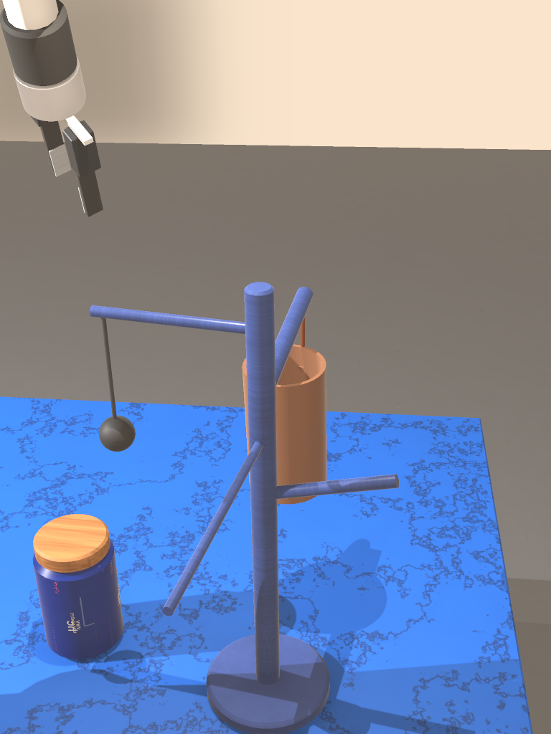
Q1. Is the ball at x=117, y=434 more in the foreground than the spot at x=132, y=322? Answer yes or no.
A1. yes

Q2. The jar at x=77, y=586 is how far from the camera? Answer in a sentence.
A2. It's about 0.758 m away.

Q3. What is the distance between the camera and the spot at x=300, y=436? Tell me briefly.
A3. Maybe 0.722 m.

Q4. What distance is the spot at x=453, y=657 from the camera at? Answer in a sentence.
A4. The spot at x=453, y=657 sits about 0.800 m away.

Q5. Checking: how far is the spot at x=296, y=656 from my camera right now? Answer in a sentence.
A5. Its depth is about 0.784 m.

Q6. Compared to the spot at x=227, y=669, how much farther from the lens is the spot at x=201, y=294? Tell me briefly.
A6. Estimated 2.336 m.

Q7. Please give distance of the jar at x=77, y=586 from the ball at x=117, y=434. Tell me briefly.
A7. 0.162 m

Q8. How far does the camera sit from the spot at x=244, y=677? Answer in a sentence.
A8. That's 0.765 m.

